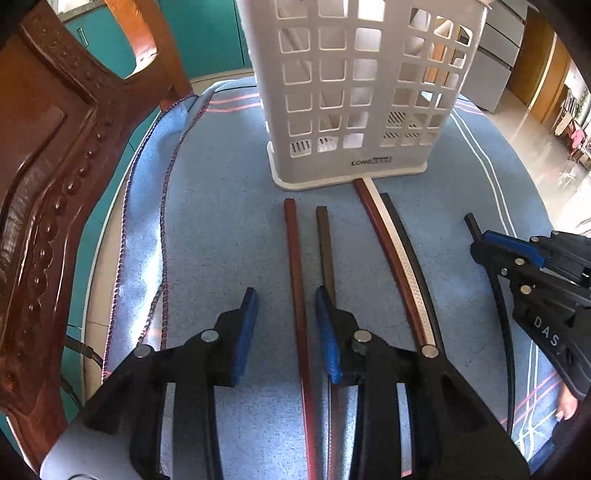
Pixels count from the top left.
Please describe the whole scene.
Several slim sticks in brown, black and a lighter tone lie on a blue cloth-covered surface, with an upside-down white plastic basket behind them. Black gripper jaws reach in from the bottom and right edges, and a carved wooden chair stands on the left. Teal cabinets and a shiny tiled floor can be seen in the background.
In this image, which is closer: the surface at (368, 370) or the surface at (271, 358)?
the surface at (368, 370)
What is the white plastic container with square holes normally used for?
Holding or storing things
Depth of the black chopstick seen at (413, 258) from the viewer? (in cm) Roughly is fine. Spell it out.
fifteen centimetres
